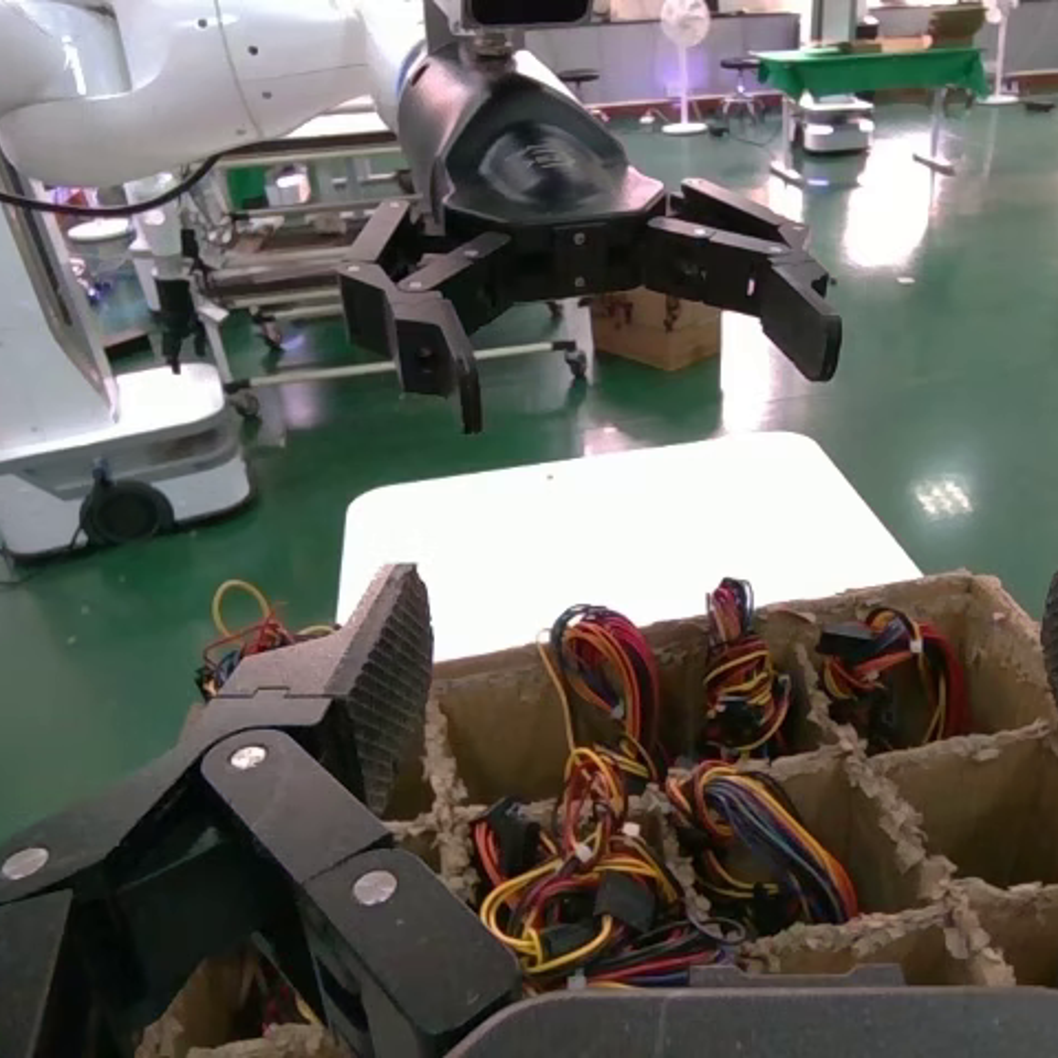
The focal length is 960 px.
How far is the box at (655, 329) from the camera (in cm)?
347.6
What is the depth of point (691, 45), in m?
6.817
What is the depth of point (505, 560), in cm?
101.2
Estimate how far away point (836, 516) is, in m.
1.055
